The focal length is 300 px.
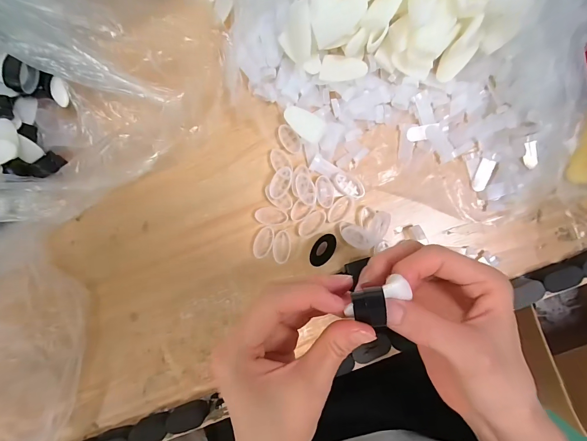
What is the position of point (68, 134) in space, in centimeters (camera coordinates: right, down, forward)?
(-22.4, -8.6, 30.3)

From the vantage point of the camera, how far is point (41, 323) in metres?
0.293

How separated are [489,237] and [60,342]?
1.438 feet

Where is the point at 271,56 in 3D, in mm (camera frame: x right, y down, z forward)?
(-22, -158, 294)

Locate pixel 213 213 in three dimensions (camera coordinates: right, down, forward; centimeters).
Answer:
(-8.3, -0.8, 31.4)

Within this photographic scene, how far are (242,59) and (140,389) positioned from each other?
13.60 inches

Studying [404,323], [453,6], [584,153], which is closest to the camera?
[404,323]

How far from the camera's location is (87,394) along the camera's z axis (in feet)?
1.026

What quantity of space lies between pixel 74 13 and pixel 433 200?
0.337 meters

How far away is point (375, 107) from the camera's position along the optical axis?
30.2 cm

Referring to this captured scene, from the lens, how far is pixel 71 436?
0.310 metres

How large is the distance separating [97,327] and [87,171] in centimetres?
15.5

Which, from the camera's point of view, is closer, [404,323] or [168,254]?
[404,323]

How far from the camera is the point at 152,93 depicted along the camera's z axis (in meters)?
0.265

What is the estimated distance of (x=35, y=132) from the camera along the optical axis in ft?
0.968

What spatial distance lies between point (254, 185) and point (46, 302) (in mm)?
232

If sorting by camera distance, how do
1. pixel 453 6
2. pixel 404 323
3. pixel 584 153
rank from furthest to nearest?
pixel 584 153
pixel 453 6
pixel 404 323

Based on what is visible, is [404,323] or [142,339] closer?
[404,323]

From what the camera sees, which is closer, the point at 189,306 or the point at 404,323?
the point at 404,323

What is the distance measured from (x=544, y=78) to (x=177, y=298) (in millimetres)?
398

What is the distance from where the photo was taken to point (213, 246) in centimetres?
31.6

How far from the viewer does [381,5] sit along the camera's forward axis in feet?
0.832

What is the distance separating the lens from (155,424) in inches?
11.50
